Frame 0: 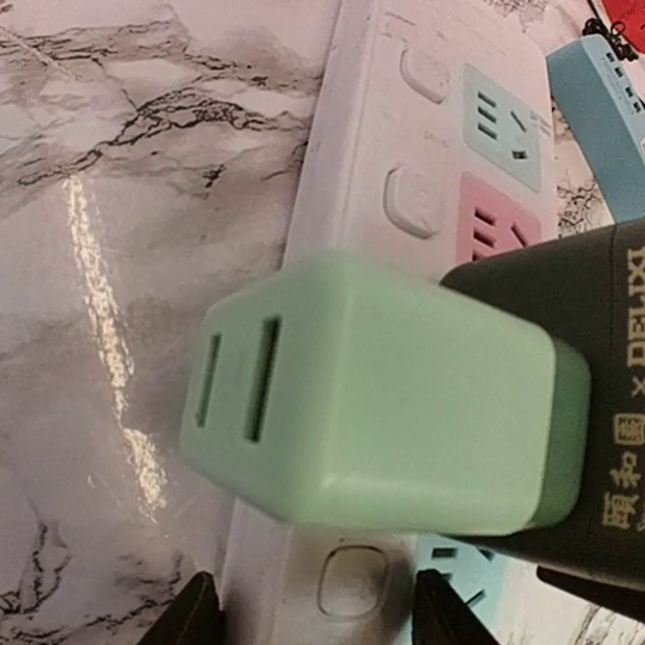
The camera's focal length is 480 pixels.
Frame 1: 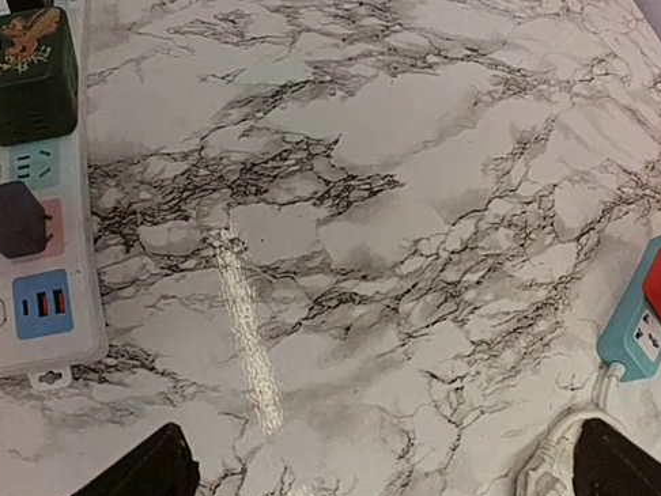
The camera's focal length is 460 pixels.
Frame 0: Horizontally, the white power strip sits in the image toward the right.
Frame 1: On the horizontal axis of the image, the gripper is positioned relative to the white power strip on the right.
